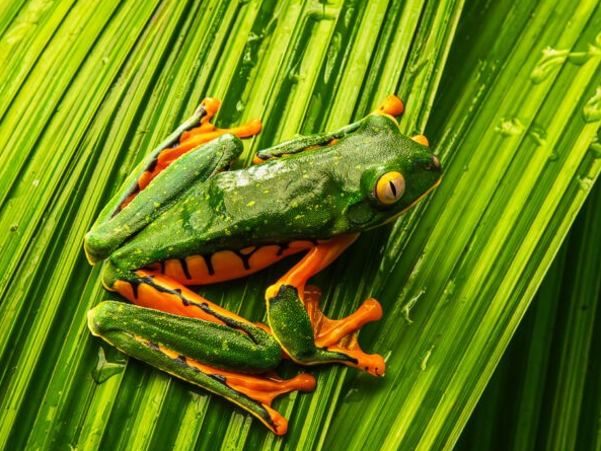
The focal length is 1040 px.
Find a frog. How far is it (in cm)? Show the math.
Location: (247, 239)
Opposite edges: (113, 345), (423, 137)
Apparent span = √((423 − 113)² + (345 − 137)²) = 373 px
True span ≈ 5.2 cm
Depth = focal length × true span ÷ apparent span = 1040 × 5.2 ÷ 373 = 14.5 cm
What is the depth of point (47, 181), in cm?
14.7
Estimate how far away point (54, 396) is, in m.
0.136
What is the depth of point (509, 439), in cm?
15.5
